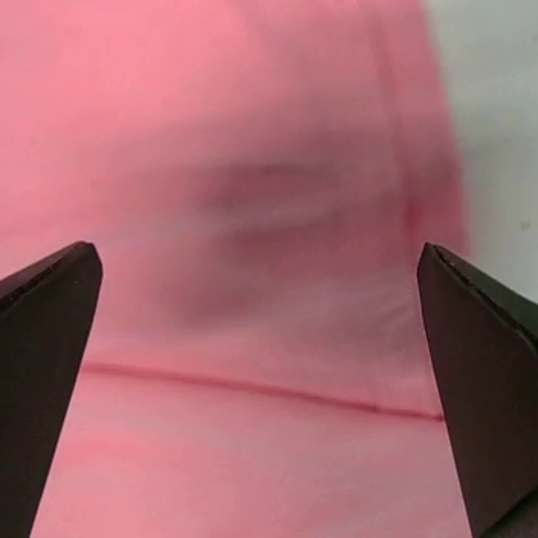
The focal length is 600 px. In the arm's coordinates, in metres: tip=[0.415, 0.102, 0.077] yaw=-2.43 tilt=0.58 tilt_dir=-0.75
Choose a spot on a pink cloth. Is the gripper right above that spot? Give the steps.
Pink cloth: at (132, 34)
Where the gripper would land: (279, 180)
Error right in the picture ~ -0.051 m
Error up in the picture ~ 0.050 m
Picture right, in the arm's axes = (cos(yaw), sin(yaw)) = (cos(-2.43), sin(-2.43)) = (-0.757, -0.653)
Picture up, in the arm's axes = (-sin(yaw), cos(yaw)) = (0.653, -0.757)
Move = error right * picture right + error up * picture up = -0.051 * (-0.757, -0.653) + 0.050 * (0.653, -0.757) = (0.071, -0.005) m
Target = tip + move = (0.415, 0.102) + (0.071, -0.005) = (0.486, 0.097) m
Distance to move = sqrt(0.071**2 + (-0.005)**2) = 0.071 m
Lined up (within 0.02 m)? 0.071 >= 0.02, so no
